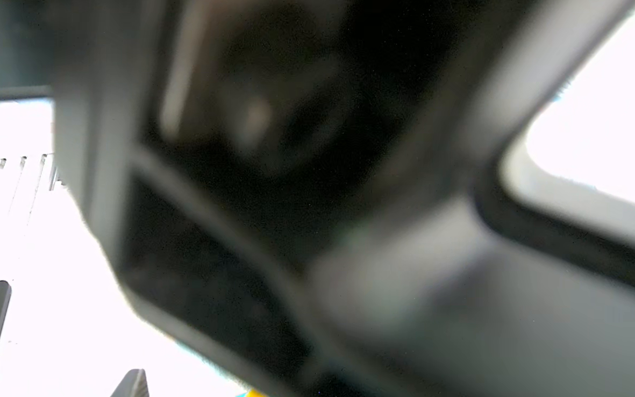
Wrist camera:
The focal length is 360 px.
What's the range from the camera to the surface at x=20, y=234? Use a full sentence. Answer: In camera coordinates, the surface at x=20, y=234 has a depth of 39.3 cm.
Length of the straight line joining the surface at x=23, y=292 and the surface at x=51, y=339? Use a full sentence. Answer: The straight-line distance between the surface at x=23, y=292 and the surface at x=51, y=339 is 7.0 cm.
Depth to the surface at x=23, y=292, please. Use a full sentence. Answer: In this image, the depth of the surface at x=23, y=292 is roughly 35.1 cm.
The surface at x=557, y=67 — depth? Use a full sentence. Answer: The camera sees the surface at x=557, y=67 at a depth of 2.2 cm.
What depth would a depth sensor at the camera report for the surface at x=40, y=279? Use a full sentence. Answer: Looking through the camera, the surface at x=40, y=279 is about 36.3 cm away.
What's the distance between the surface at x=104, y=354 and the surface at x=557, y=67? Use a full sentence. Answer: The Euclidean distance from the surface at x=104, y=354 to the surface at x=557, y=67 measures 41.3 cm.
Let me know the depth of the surface at x=50, y=238. Use a full sentence. Answer: In camera coordinates, the surface at x=50, y=238 has a depth of 39.9 cm.
Please give distance of the surface at x=50, y=238 from the surface at x=20, y=234. Use a full sentence. Answer: The actual distance between the surface at x=50, y=238 and the surface at x=20, y=234 is close to 4.0 cm.
